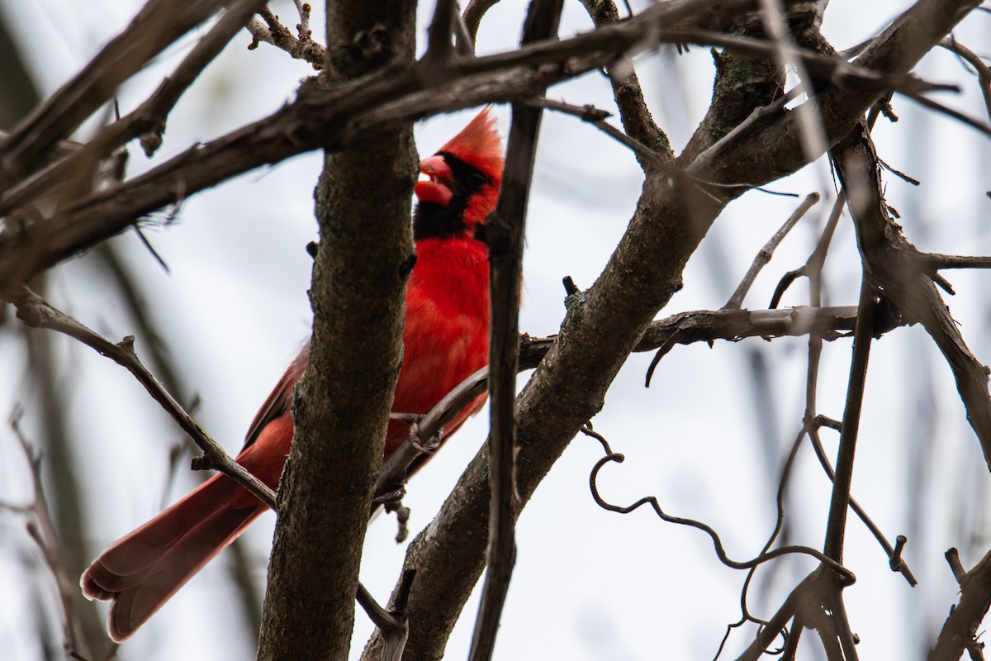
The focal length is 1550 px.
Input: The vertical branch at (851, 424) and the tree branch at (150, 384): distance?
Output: 24.3 cm.
